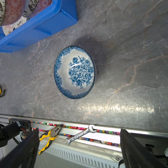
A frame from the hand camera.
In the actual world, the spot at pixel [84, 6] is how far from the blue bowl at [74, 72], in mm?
163
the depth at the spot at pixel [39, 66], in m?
0.355
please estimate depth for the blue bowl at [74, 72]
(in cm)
27.1
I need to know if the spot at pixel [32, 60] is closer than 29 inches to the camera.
yes
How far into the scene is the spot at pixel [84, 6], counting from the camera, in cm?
24.3
